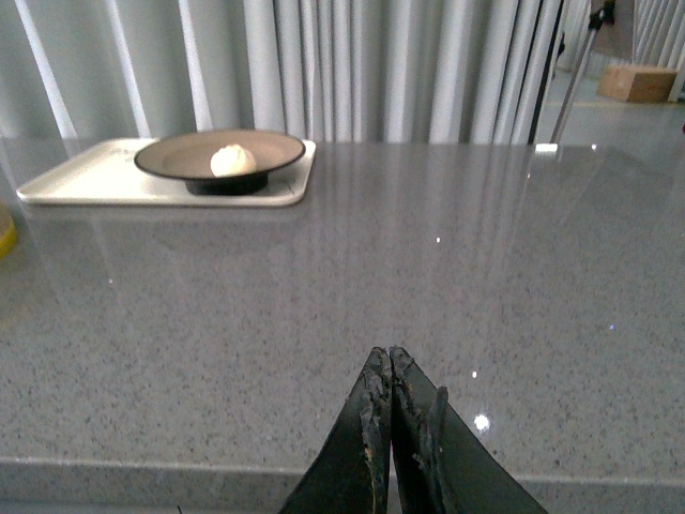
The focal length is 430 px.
Depth to the point at (x=367, y=471), please. Use millimetres. Number only.
=> 63
The point at (x=273, y=248) closer than the point at (x=166, y=149)? True or false?
=> true
Find the distance between the point at (x=367, y=471) and the point at (x=512, y=290). Use millimetres. Number only.
=> 352
